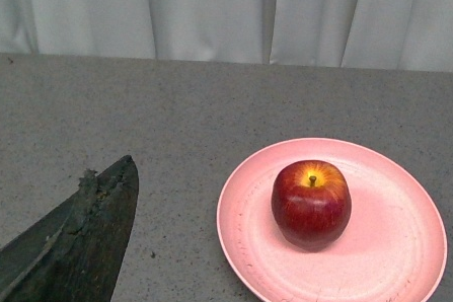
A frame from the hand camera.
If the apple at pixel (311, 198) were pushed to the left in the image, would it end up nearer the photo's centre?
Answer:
Yes
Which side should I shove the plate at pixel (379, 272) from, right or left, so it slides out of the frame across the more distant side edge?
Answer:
Right
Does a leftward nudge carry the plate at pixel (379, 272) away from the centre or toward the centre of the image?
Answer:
Toward the centre
